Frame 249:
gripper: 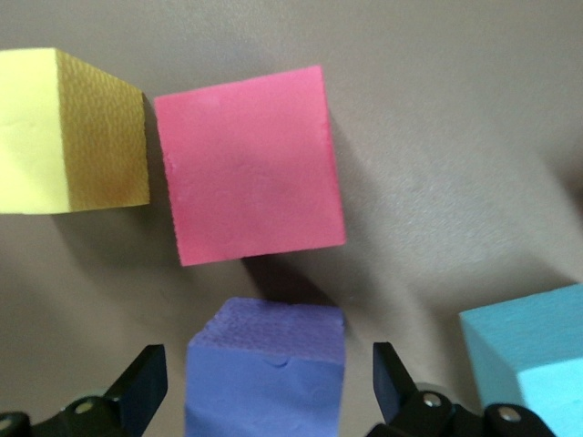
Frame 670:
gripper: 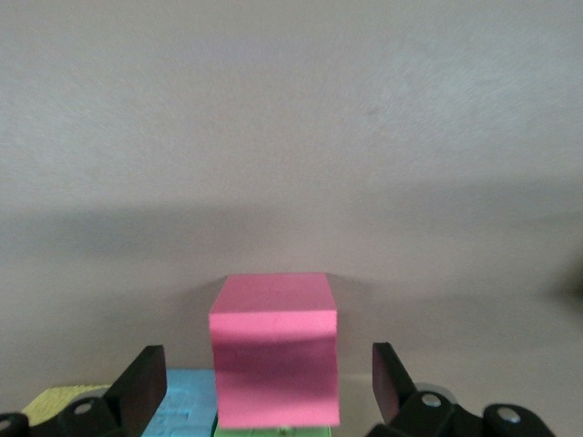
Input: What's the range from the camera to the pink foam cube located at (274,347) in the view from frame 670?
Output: The pink foam cube located at (274,347) in the view from frame 670 sits about 16.4 centimetres away.
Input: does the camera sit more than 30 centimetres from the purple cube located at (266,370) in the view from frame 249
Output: No
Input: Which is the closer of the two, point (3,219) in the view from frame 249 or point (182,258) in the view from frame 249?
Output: The closer one is point (182,258) in the view from frame 249.
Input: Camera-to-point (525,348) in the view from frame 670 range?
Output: That's 22.7 centimetres.
